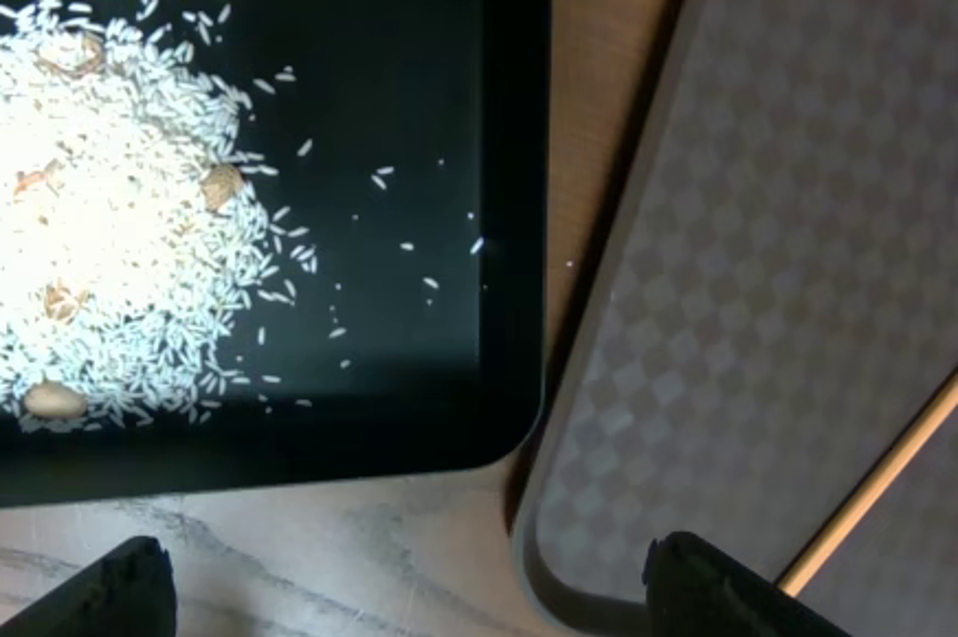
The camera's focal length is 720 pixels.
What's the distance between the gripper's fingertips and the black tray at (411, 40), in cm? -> About 19.8 centimeters.
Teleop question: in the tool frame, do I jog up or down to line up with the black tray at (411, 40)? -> Up.
